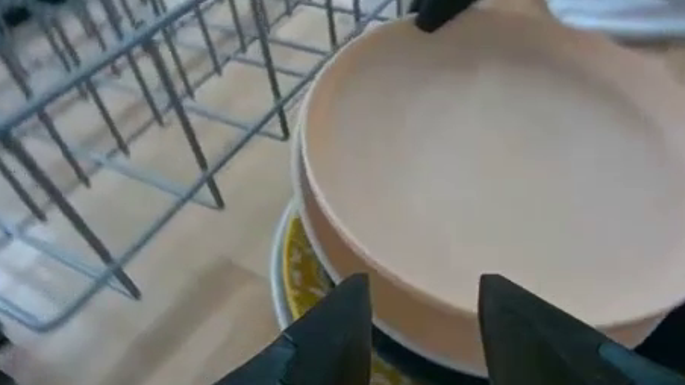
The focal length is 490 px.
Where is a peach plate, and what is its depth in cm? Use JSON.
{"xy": [514, 172], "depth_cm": 23.4}
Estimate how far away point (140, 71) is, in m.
0.446
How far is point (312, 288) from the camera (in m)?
0.246
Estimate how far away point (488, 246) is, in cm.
20.4
